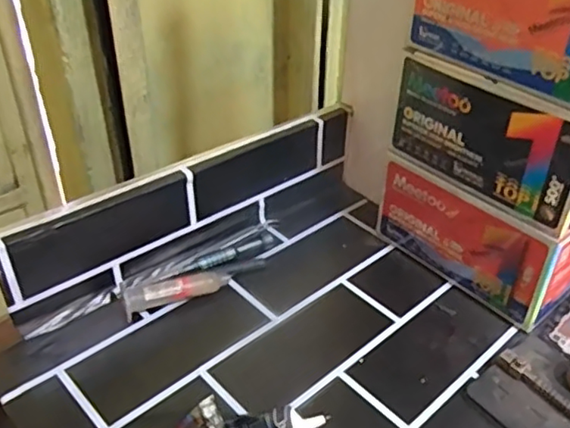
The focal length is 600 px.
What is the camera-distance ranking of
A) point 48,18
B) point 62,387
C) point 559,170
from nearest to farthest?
point 559,170, point 62,387, point 48,18

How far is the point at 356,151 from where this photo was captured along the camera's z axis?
0.643m

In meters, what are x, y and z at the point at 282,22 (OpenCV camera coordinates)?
(-0.003, -0.335, 1.041)

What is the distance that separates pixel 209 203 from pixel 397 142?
6.98 inches

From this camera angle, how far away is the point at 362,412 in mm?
429

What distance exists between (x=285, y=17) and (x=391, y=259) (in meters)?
0.621

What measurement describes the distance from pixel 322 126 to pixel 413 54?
0.142 m

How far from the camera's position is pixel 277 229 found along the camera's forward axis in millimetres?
601

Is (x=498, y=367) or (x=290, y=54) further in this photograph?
(x=290, y=54)

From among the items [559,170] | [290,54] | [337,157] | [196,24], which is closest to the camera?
[559,170]

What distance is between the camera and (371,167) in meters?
0.651

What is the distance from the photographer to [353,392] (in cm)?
44.4

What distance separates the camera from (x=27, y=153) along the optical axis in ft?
3.198

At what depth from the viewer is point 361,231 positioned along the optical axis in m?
0.598

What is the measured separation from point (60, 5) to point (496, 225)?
0.622 meters

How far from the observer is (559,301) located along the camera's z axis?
513 millimetres

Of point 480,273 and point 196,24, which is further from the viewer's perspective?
point 196,24

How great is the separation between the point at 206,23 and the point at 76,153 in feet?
0.914

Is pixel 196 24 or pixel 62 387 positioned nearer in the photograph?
pixel 62 387

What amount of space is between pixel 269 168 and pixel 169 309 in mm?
163

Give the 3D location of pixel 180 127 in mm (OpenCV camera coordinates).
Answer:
(-159, -133, 933)

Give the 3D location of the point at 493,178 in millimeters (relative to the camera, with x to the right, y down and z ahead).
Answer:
(164, -28, 454)

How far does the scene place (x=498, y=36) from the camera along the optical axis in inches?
16.26
